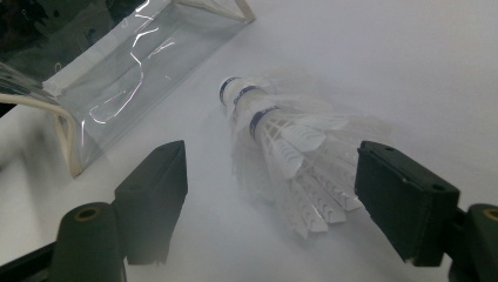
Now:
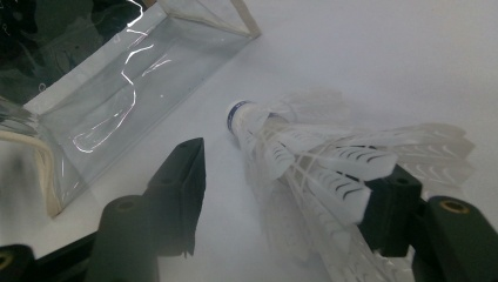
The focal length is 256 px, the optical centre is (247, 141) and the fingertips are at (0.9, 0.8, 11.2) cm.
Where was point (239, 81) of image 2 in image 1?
[233, 61]
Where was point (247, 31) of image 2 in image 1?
[242, 16]
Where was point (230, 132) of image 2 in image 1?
[222, 103]
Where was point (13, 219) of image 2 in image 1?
[40, 179]
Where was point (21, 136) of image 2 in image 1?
[49, 105]
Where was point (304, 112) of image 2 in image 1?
[281, 85]
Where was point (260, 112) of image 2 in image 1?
[244, 86]
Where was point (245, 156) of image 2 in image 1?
[232, 123]
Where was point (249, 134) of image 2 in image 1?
[235, 105]
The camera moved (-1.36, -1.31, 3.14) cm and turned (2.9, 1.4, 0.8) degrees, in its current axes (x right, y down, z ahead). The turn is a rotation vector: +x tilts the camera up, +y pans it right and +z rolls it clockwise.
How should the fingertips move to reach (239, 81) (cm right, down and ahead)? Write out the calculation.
Same point in image 1: (233, 61)
Lens distortion: small
Without the rotation = (233, 61) rotated by (-2.9, -1.4, -0.8) degrees = (226, 75)
Parallax in x = 226 - 239 = -13 px
Pixels from centre = 226 - 247 = -21 px
Depth = (focal length · move right - pixels from centre · move ahead) / parallax = (256 · (-1.36) - (-21) · 3.14) / (-13) = (-348.16 - (-65.94)) / (-13) = -282.22 / (-13) = 21.7 cm
Right of the camera = (x - centre x) · depth / focal length = (239 - 247) · 21.7 / 256 = -0.7 cm
Down from the camera = (y - centre y) · depth / focal length = (81 - 141) · 21.7 / 256 = -5.1 cm
Offset = (right, down, depth) - fingertips = (-0.7, -5.1, 21.7) - (0.9, 0.8, 11.2) = (-1.6, -5.9, 10.5) cm
Between the fingers? no
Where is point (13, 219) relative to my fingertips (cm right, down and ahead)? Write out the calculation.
Same point in image 1: (40, 179)
Lens distortion: small
Without the rotation = (40, 179) rotated by (-2.9, -1.4, -0.8) degrees = (28, 196)
Parallax in y = 196 - 219 = -23 px
Pixels from centre = 196 - 141 = 55 px
Depth = (focal length · move down - pixels from centre · move ahead) / parallax = (256 · (-1.31) - 55 · 3.14) / (-23) = (-335.36 - 172.7) / (-23) = -508.06 / (-23) = 22.1 cm
Right of the camera ≈ -20.5 cm
Down from the camera ≈ 6.8 cm
Offset = (right, down, depth) - fingertips = (-20.5, 6.8, 22.1) - (0.9, 0.8, 11.2) = (-21.4, 6.0, 10.9) cm
Between the fingers? no
